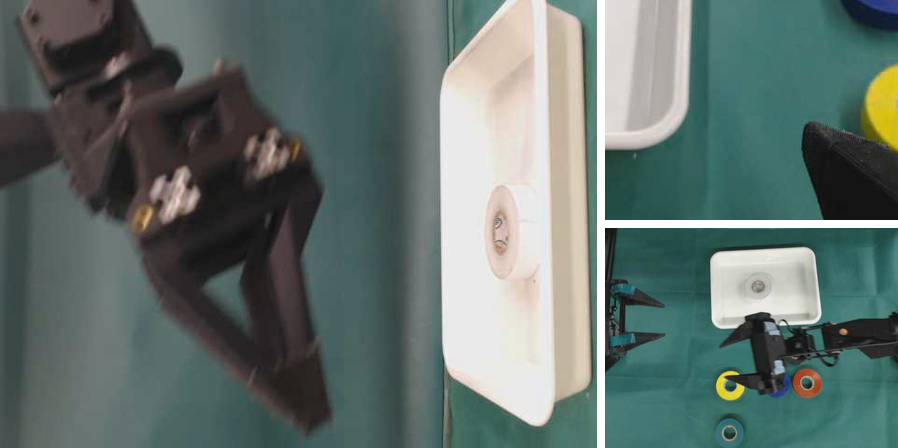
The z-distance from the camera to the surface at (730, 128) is 379 mm.
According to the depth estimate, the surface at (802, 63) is 413 mm from the camera.
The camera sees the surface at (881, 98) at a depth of 378 mm.
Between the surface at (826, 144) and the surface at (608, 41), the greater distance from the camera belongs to the surface at (608, 41).
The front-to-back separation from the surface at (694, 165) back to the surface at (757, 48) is 57 mm.
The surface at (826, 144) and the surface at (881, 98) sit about 241 mm from each other.
